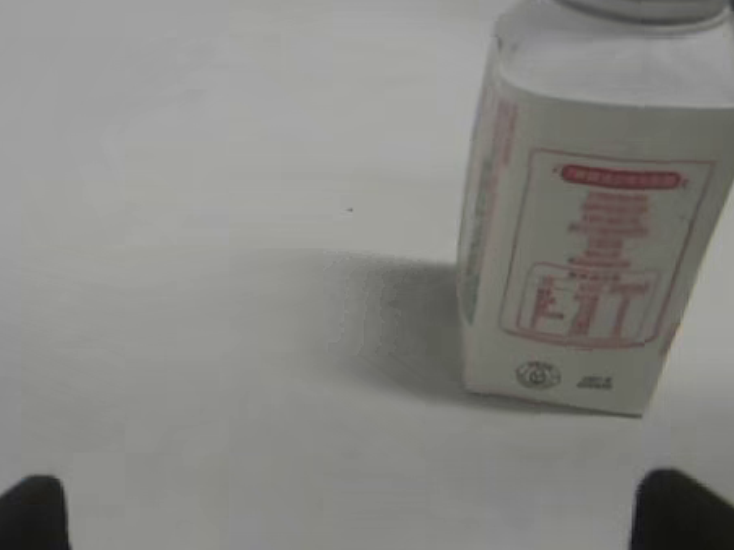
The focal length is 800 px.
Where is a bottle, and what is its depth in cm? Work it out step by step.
Pixel: (622, 88)
Edges: (473, 142), (732, 180)
Size in the image = sqrt((732 - 473)^2 + (180 - 142)^2) = 262 px
True size: about 5.5 cm
Depth = focal length * true size / size in the image = 800 * 5.5 / 262 = 16.8 cm
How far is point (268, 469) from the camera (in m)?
0.190
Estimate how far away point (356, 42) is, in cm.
38.3
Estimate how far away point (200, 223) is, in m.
0.265
